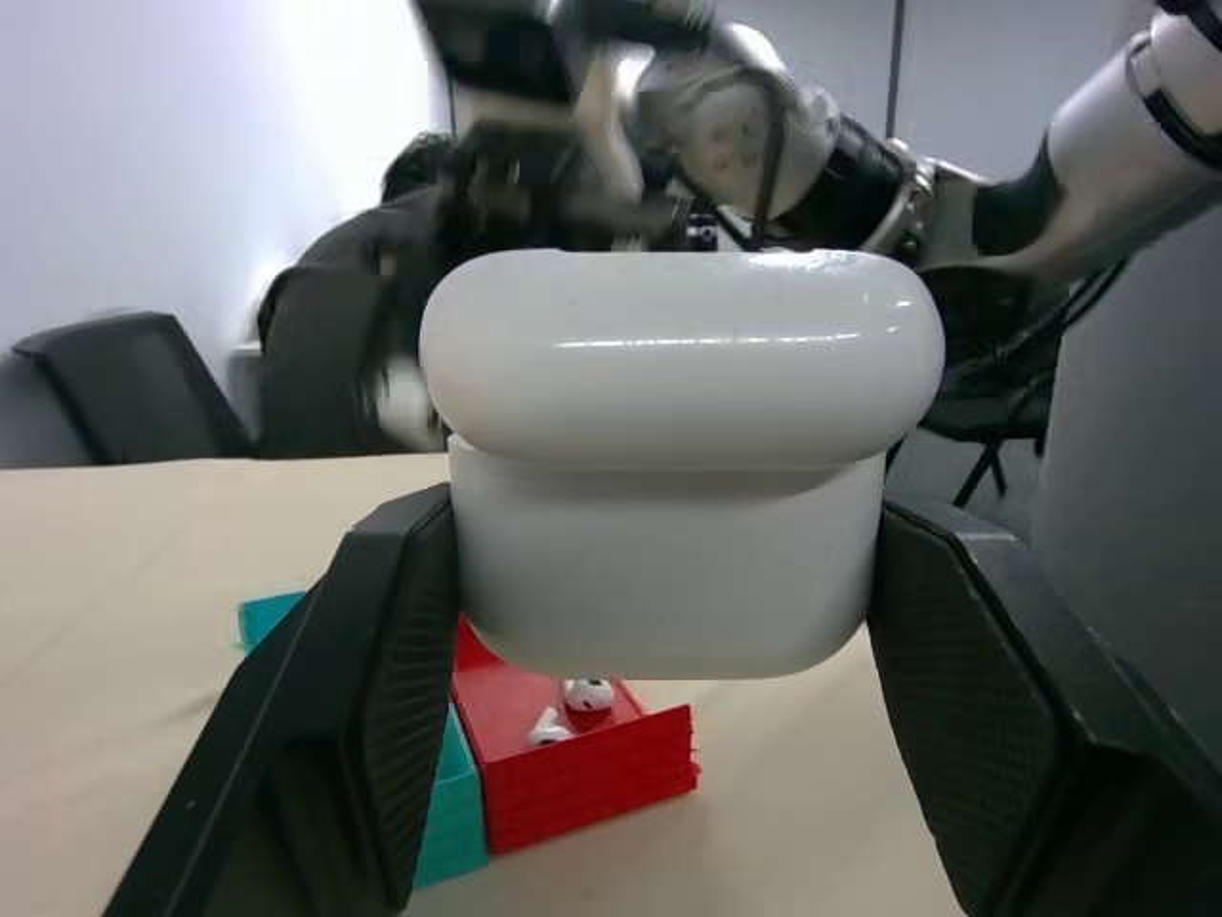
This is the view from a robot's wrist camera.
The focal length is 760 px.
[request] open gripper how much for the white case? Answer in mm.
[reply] 50
